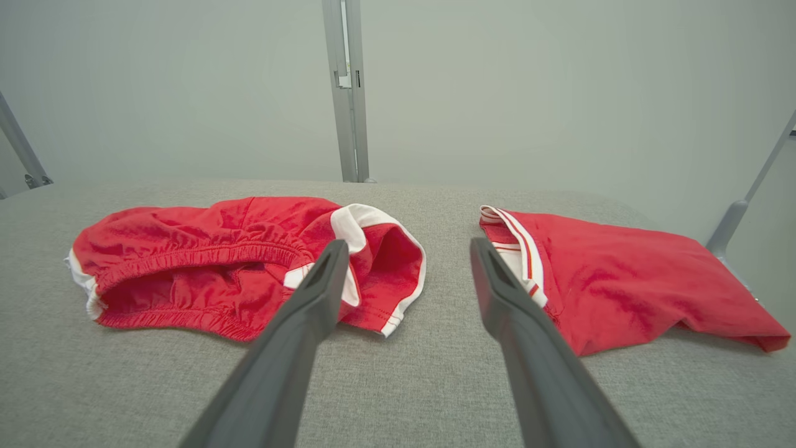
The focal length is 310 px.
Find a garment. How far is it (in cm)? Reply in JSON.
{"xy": [178, 266], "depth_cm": 25.1}
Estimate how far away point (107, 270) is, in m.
0.23
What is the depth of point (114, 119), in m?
0.79
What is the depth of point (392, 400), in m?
0.20
